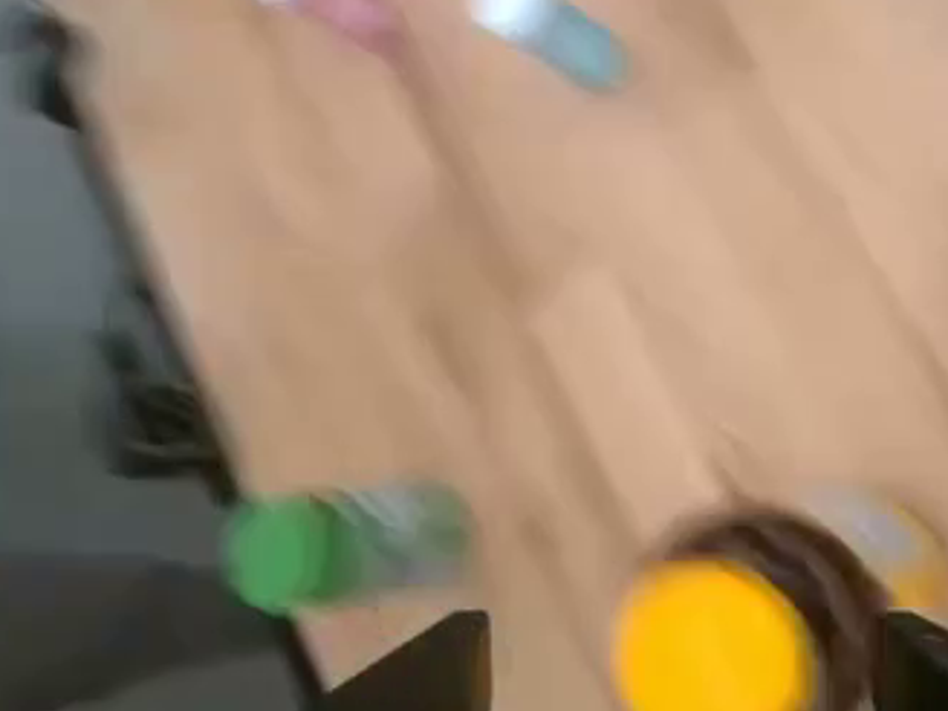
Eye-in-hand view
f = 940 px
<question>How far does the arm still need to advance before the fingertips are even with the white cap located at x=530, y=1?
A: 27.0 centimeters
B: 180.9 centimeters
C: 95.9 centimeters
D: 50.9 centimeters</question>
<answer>A</answer>
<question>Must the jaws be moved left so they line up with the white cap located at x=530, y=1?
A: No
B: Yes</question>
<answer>B</answer>
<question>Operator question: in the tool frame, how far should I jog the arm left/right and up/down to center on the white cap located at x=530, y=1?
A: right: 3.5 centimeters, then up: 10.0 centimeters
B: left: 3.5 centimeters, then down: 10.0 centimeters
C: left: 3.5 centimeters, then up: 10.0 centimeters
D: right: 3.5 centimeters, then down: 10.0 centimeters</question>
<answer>C</answer>
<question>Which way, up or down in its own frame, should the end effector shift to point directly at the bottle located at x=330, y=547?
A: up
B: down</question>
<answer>B</answer>
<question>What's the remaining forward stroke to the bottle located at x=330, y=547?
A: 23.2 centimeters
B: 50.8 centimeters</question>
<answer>A</answer>
